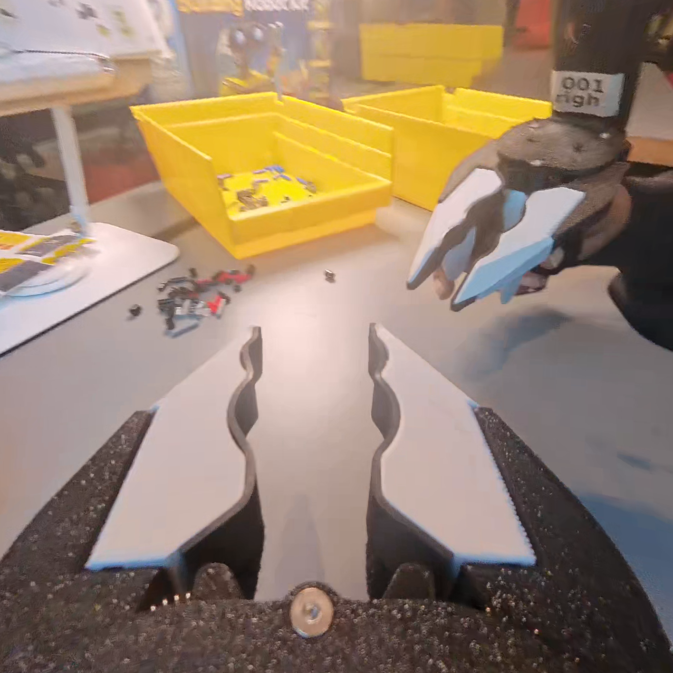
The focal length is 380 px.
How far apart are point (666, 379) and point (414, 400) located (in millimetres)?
293

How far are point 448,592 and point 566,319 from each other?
1.121ft

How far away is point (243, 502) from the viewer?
68mm

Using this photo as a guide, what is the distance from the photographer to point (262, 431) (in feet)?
0.792

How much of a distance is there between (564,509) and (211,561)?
6.4cm

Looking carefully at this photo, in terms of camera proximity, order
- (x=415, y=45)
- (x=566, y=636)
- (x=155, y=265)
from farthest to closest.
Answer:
(x=415, y=45)
(x=155, y=265)
(x=566, y=636)

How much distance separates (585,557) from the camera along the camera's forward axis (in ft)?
0.202

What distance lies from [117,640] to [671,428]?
321 millimetres

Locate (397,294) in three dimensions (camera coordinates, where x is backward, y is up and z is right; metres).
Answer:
(-0.373, 0.038, 0.057)

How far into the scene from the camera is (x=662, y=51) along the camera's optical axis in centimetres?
296.8

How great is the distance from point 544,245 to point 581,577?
0.200 m

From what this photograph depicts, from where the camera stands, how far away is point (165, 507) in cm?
6.7

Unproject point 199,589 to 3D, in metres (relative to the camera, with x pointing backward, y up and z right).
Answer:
(-0.055, -0.039, -0.021)

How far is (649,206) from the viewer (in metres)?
0.296

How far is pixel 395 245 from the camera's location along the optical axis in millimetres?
453

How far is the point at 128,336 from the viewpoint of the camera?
0.313 m

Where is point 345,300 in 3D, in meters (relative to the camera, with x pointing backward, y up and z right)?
(-0.362, 0.032, 0.007)

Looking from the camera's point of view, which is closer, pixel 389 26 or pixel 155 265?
pixel 155 265

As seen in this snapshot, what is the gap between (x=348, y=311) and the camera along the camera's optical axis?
35.0 cm

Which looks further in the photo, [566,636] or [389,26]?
[389,26]

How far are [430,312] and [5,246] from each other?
0.471m

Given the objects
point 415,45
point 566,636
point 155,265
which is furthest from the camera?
point 415,45
